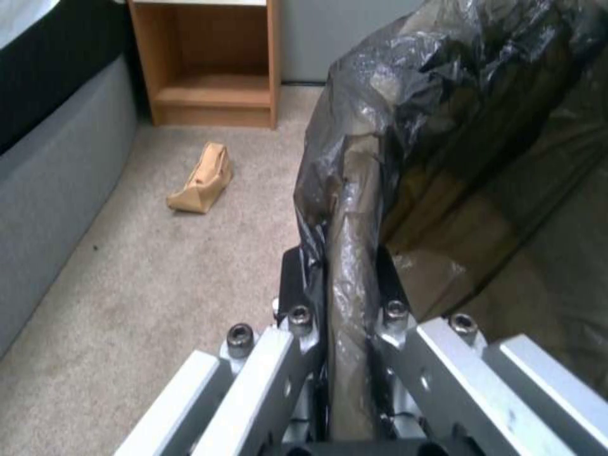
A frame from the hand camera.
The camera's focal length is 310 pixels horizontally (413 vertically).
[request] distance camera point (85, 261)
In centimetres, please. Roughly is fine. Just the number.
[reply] 61
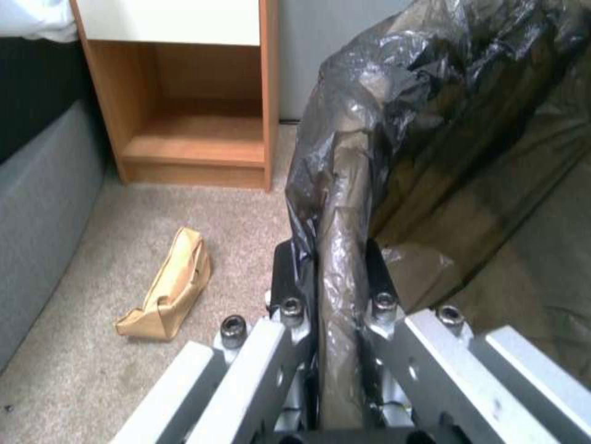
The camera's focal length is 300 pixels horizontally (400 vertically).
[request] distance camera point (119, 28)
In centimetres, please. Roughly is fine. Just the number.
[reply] 58
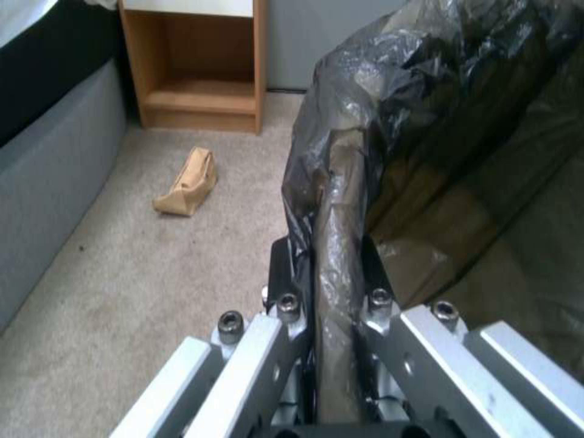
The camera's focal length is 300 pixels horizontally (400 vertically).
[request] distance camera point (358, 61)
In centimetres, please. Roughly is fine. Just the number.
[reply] 15
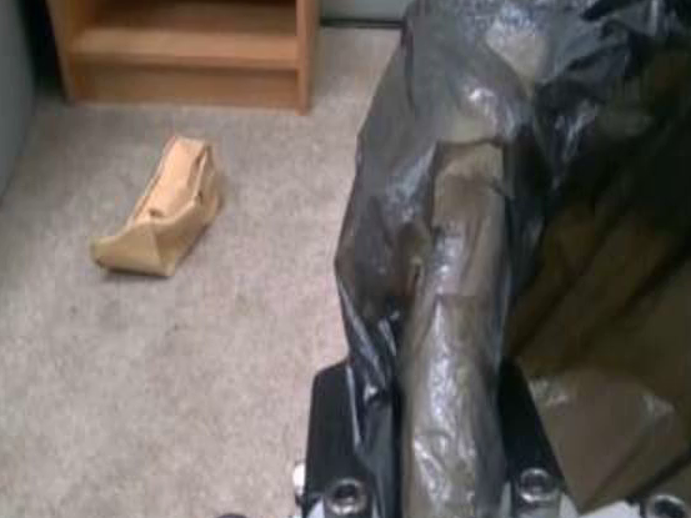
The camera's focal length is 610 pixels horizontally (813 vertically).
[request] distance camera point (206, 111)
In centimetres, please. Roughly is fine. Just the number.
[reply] 102
